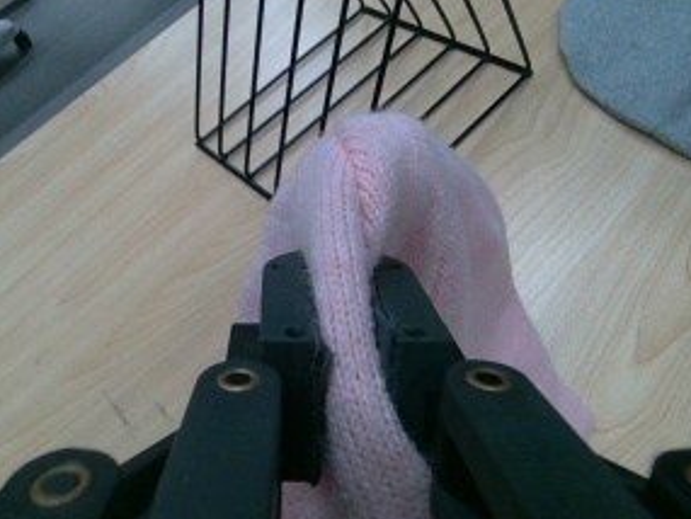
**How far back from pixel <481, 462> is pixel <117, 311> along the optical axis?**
10.4 in

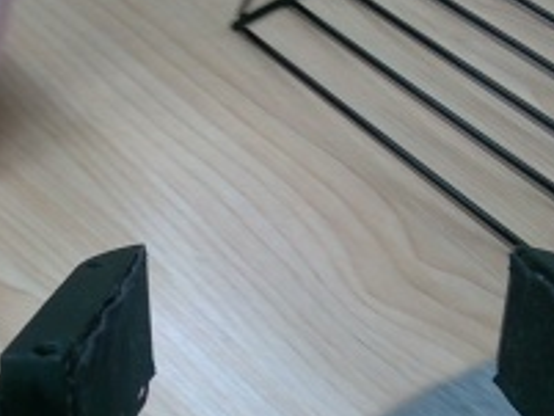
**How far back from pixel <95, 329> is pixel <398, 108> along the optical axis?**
7.6 in

